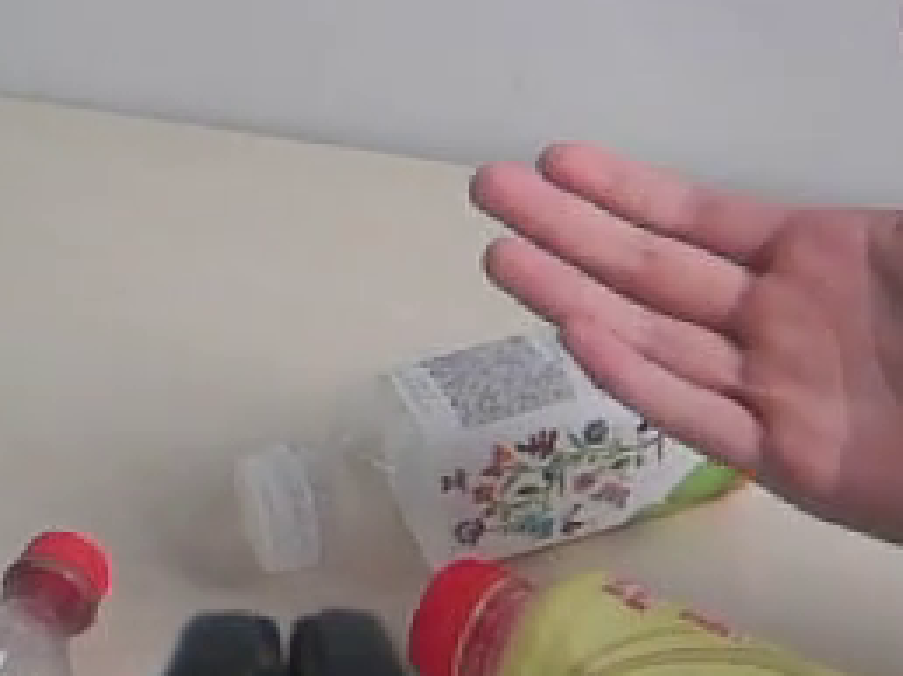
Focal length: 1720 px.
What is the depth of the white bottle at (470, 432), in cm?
57.6
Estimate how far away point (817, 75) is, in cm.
74.9
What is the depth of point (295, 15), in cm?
87.6
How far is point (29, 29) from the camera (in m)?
0.972
